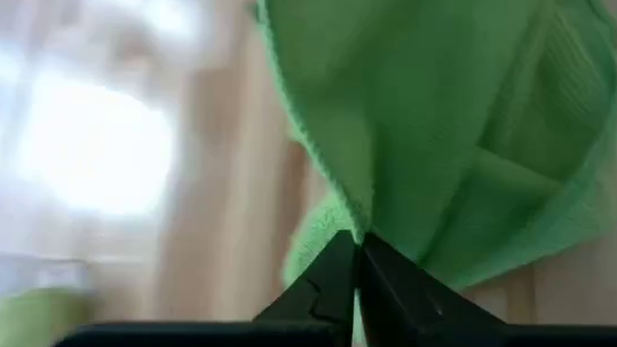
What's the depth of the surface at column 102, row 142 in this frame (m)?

0.253 m, roughly.

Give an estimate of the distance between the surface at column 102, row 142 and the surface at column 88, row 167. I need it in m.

Straight line: 0.019 m.

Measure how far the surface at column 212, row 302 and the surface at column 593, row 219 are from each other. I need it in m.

Approximately 0.166 m.

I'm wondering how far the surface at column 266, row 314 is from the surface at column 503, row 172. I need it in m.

It comes to 0.109 m.

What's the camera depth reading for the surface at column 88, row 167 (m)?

It's roughly 0.252 m from the lens.

